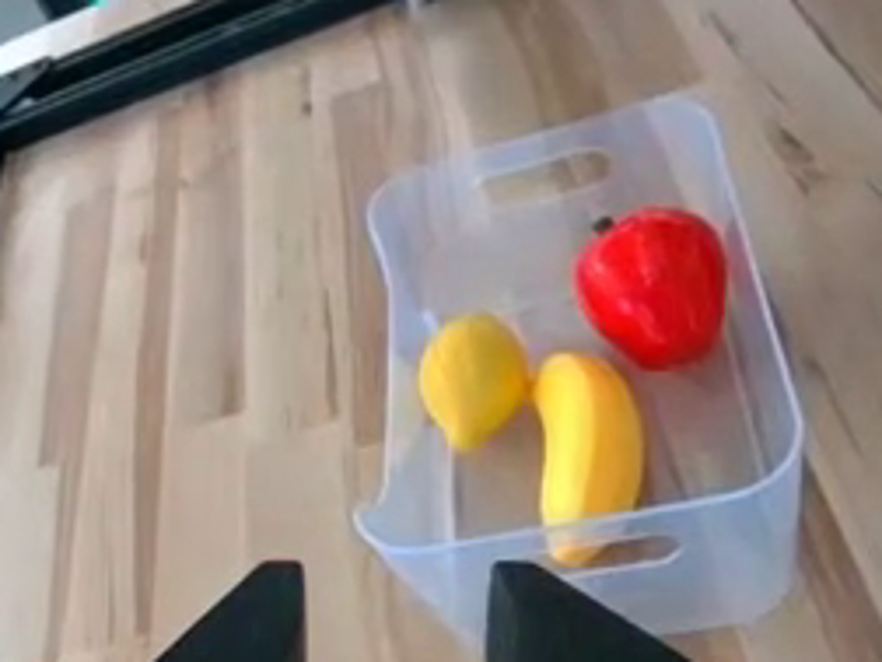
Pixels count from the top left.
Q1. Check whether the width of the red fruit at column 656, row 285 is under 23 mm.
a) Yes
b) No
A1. b

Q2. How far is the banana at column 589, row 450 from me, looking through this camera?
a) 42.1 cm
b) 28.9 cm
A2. a

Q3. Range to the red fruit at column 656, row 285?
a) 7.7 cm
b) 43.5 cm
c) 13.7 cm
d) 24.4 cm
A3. b

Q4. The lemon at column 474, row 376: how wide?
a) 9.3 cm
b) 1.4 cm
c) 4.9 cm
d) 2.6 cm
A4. c

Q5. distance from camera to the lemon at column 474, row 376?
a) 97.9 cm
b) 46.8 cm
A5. b

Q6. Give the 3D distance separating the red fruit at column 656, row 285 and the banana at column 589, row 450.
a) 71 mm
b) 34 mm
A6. a

